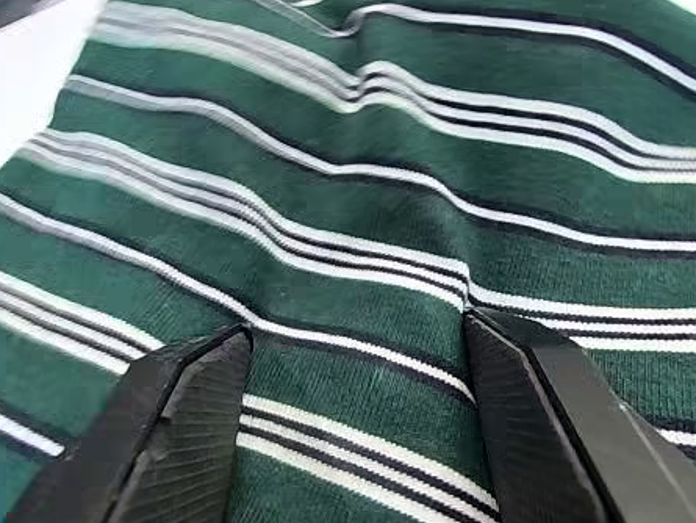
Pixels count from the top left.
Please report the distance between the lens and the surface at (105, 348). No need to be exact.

Approximately 10cm

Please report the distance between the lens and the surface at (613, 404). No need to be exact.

Approximately 6cm

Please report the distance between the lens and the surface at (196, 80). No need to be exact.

Approximately 14cm

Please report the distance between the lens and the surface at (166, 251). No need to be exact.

Approximately 11cm

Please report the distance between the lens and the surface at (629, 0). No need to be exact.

Approximately 13cm

